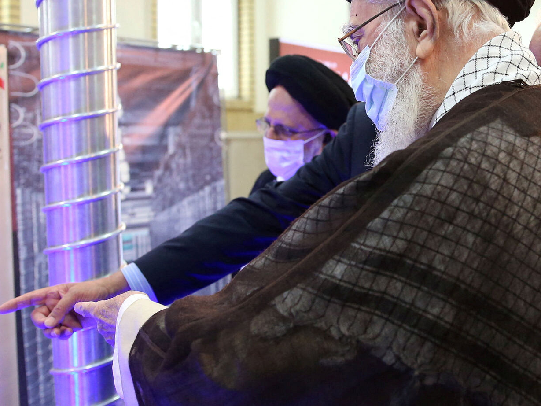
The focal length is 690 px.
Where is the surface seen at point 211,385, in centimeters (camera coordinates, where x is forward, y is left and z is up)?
(84, 7, -22)

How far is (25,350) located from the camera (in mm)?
3333

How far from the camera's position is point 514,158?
2.87 feet

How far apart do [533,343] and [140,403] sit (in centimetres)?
52

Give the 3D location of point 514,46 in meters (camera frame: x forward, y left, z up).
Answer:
(1.05, -0.37, 0.24)

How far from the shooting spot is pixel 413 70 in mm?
1158

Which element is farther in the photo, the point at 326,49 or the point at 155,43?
the point at 326,49

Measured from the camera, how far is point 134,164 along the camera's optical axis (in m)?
3.95

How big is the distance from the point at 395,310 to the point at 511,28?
23.5 inches

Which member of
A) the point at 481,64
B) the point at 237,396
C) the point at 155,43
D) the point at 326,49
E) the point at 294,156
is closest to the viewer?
the point at 237,396

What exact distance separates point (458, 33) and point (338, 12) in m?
6.28

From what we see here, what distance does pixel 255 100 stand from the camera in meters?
7.51

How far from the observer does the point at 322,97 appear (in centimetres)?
279

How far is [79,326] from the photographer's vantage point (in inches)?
46.2

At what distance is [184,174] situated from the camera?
13.8ft

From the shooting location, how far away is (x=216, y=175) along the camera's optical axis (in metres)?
4.38

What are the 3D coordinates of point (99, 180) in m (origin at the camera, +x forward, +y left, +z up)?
(1.12, 0.28, 0.04)

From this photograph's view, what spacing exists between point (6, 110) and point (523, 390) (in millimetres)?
1995

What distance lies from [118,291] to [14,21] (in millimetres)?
4687

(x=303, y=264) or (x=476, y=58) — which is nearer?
(x=303, y=264)

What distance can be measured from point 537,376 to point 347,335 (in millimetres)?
258

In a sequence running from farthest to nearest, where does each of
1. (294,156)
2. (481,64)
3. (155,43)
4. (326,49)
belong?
(326,49)
(155,43)
(294,156)
(481,64)
